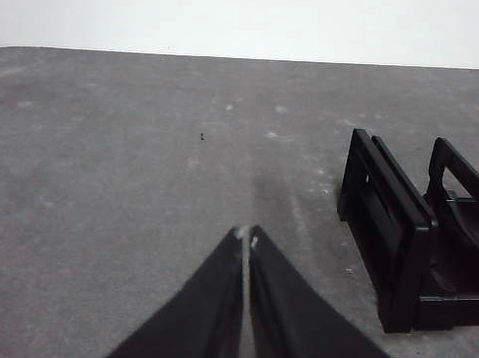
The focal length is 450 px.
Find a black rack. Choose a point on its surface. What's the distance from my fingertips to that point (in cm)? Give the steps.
Where the fingertips would meet: at (250, 241), depth ≈ 12.3 cm
Black rack: at (450, 260), depth ≈ 32.5 cm
Forward = object depth − fingertip depth = 32.5 − 12.3 = 20.2 cm
Right of the fingertips ≈ 14.6 cm
Down from the fingertips ≈ 6.2 cm
Straight-line distance = √(forward² + right² + down²) = √(20.2² + 14.6² + 6.2²) = 25.7 cm
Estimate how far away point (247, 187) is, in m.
0.399
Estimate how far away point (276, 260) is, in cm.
10.0
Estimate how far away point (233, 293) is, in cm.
9.5
